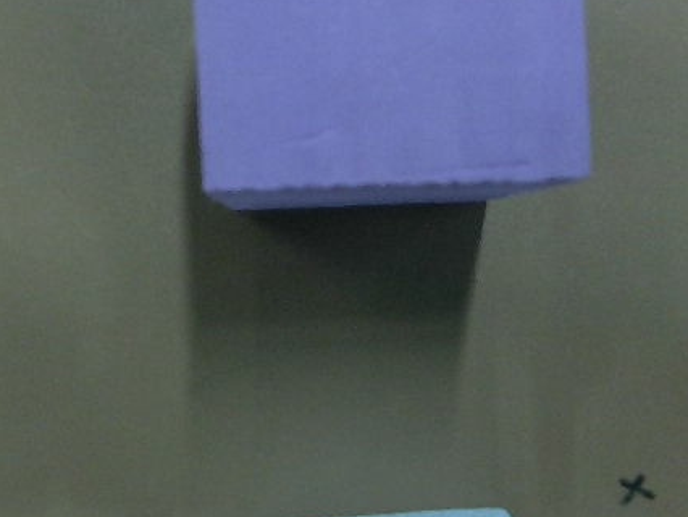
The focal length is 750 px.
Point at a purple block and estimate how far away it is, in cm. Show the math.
Location: (390, 10)
Edge pixels: (198, 29), (584, 15)
Size in the image = sqrt((584 - 198)^2 + (29 - 15)^2) = 386 px
Real size ≈ 6.0 cm
Depth = focal length * real size / size in the image = 750 * 6.0 / 386 = 11.7 cm
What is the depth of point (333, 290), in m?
0.18
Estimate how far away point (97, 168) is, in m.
0.17
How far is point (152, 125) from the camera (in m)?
0.17
